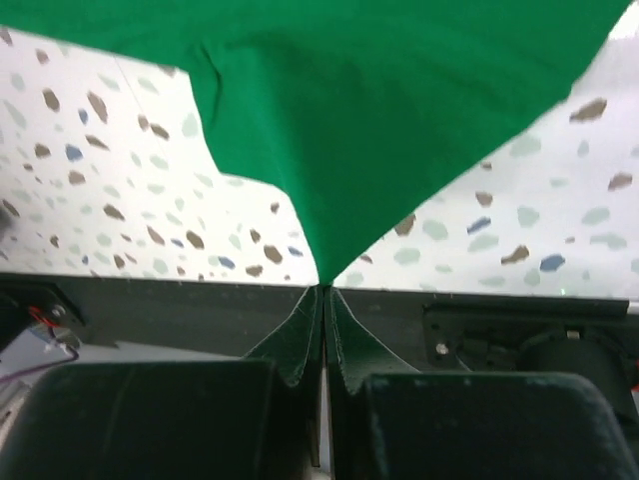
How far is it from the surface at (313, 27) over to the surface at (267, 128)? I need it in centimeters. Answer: 6.2
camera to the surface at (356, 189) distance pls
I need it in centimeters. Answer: 24.1
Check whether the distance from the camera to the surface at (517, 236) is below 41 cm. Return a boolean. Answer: True
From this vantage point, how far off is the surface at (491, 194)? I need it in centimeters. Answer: 22.9
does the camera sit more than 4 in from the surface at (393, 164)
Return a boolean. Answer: True
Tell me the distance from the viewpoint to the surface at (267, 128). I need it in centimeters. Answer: 23.3
